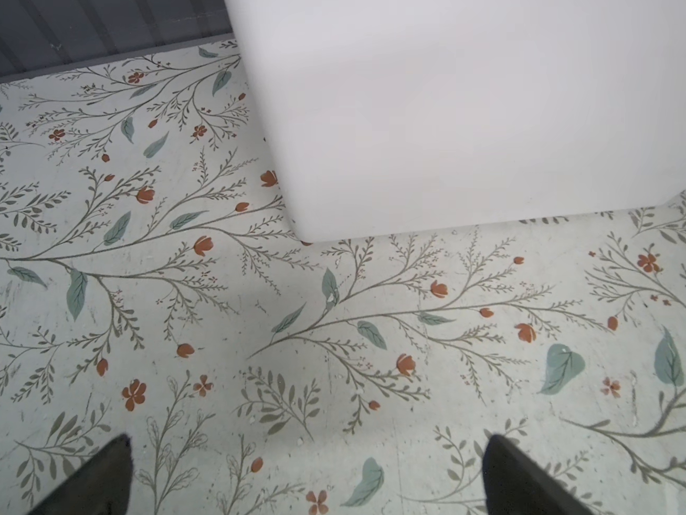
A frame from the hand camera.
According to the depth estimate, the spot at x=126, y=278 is 25 centimetres from the camera.
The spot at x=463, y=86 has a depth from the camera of 15 centimetres.
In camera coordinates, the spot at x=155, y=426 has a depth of 21 centimetres.
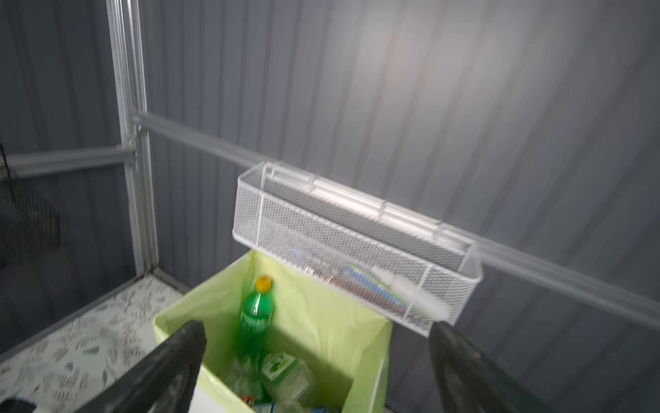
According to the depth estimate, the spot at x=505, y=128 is 33 centimetres from the camera.
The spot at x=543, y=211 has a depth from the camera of 34 centimetres.
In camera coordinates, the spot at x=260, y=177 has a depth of 47 centimetres.
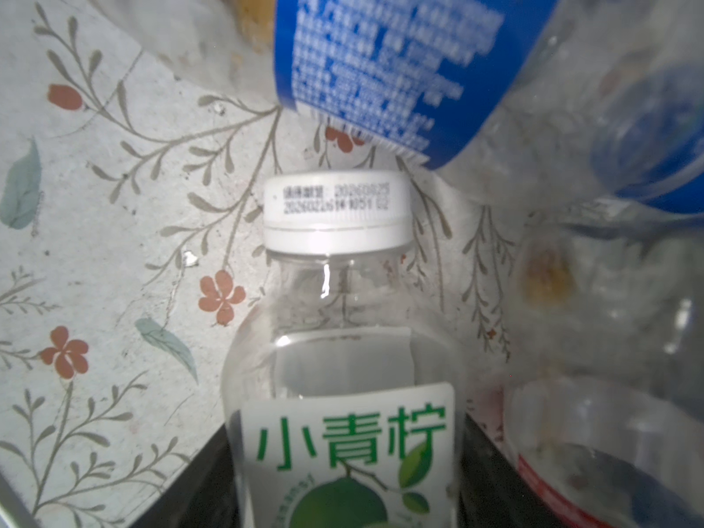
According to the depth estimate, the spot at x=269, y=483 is 7 centimetres from the camera.
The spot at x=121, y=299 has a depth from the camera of 11 centimetres.
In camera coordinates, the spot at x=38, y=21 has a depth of 9 centimetres.
